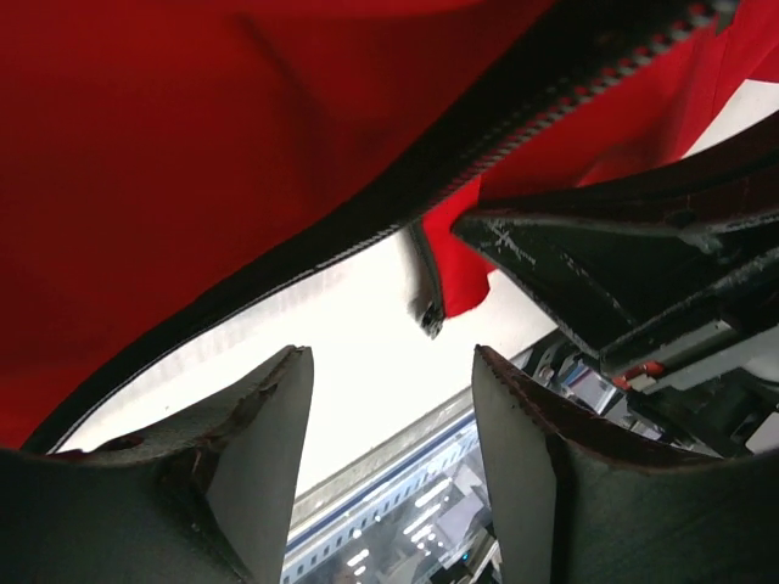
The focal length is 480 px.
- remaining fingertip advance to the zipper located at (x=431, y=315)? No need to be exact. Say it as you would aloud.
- Six centimetres
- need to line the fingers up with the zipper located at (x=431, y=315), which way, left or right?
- Right
